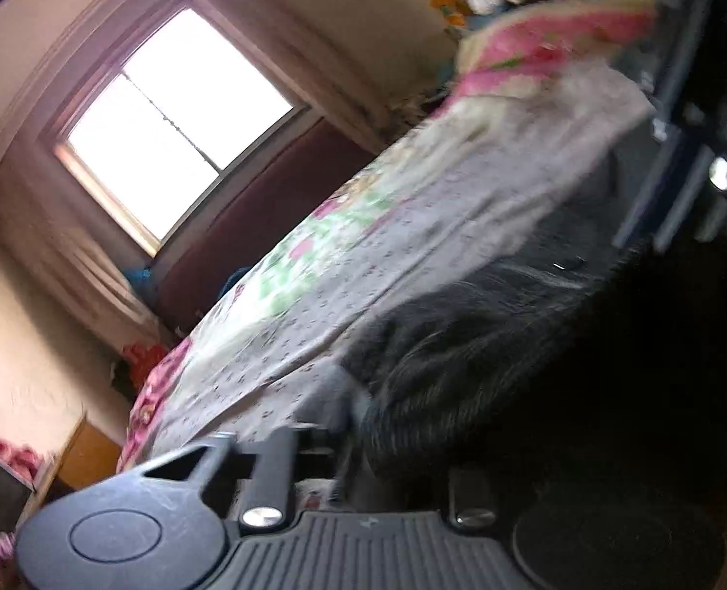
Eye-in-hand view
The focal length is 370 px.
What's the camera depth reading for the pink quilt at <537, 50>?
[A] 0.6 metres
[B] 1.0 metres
A
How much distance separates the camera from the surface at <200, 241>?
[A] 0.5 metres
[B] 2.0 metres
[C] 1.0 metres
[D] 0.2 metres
B
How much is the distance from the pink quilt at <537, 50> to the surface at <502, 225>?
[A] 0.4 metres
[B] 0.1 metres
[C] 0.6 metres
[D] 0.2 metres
C
